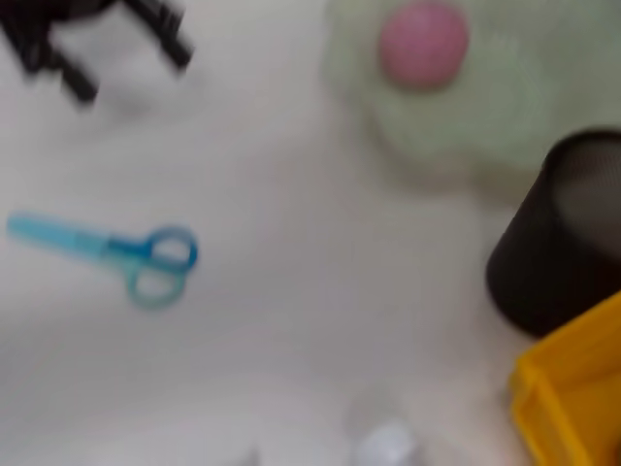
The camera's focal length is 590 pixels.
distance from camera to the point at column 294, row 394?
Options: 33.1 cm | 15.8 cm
33.1 cm
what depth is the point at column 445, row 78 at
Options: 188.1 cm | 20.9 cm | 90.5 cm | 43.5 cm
43.5 cm
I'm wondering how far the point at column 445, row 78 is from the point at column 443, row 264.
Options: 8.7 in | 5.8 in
5.8 in
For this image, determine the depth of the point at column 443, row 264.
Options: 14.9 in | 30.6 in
14.9 in
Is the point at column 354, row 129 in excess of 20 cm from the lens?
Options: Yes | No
Yes
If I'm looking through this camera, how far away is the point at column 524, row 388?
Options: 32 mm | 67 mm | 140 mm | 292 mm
292 mm
